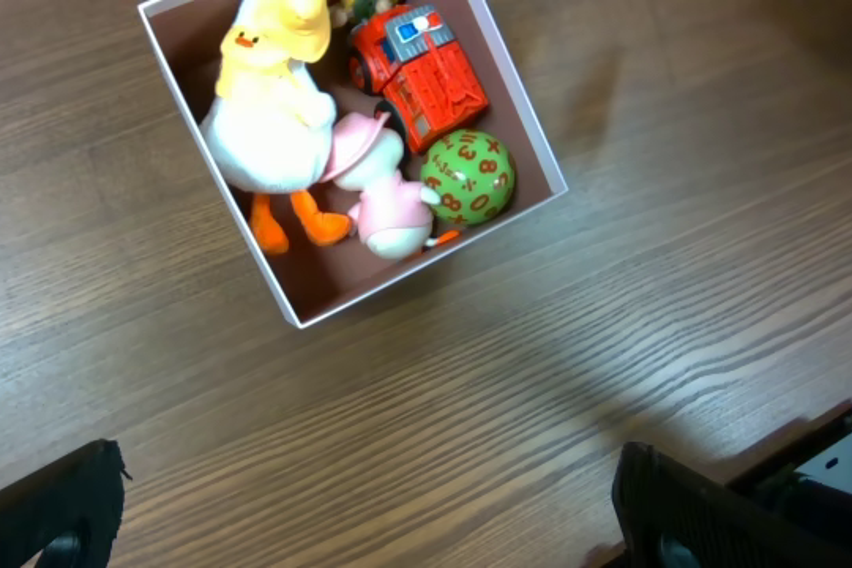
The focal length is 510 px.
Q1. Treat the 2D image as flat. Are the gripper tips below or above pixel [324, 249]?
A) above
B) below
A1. B

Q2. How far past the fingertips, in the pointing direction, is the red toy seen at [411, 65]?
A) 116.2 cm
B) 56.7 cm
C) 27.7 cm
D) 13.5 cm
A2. C

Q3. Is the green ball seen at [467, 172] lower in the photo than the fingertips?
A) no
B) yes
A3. A

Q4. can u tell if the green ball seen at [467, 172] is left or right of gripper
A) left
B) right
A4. B

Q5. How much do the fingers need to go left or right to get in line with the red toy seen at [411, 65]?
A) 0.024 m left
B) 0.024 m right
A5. B

